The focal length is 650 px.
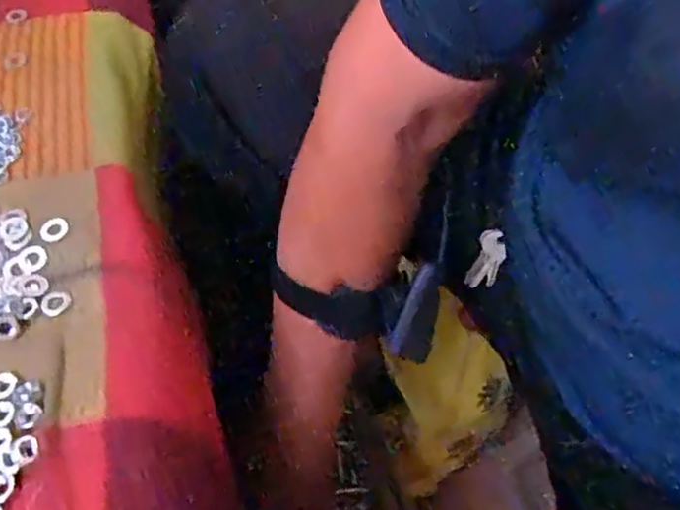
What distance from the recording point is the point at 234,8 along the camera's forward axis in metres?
0.79

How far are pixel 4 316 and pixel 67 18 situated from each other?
0.857 ft

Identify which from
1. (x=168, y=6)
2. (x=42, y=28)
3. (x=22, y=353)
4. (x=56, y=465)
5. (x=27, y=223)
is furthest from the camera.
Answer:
(x=168, y=6)

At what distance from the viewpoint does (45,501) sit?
0.942 ft

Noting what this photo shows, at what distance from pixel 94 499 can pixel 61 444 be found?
3.0 cm

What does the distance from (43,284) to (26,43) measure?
0.727 ft

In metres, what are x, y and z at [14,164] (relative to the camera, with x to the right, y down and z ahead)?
(-0.210, -0.058, 0.409)

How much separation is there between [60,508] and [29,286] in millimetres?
130

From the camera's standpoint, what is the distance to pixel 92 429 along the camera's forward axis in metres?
0.30

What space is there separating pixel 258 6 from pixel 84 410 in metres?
0.62

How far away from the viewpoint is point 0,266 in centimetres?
36.6

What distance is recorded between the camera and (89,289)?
1.175 feet

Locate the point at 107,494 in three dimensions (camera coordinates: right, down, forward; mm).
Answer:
(-108, 111, 298)

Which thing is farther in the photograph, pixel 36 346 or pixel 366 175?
pixel 366 175

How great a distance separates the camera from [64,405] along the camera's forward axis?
31.1cm

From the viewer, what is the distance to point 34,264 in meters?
0.37

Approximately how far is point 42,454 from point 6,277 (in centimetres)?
11.4

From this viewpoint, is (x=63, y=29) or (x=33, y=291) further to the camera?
(x=63, y=29)

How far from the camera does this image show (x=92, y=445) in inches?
11.89

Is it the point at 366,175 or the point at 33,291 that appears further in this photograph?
the point at 366,175

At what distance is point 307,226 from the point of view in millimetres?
419

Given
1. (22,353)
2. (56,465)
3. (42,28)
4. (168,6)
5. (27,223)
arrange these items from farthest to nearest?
1. (168,6)
2. (42,28)
3. (27,223)
4. (22,353)
5. (56,465)

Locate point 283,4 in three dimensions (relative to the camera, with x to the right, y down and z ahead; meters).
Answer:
(-0.070, -0.311, 0.807)
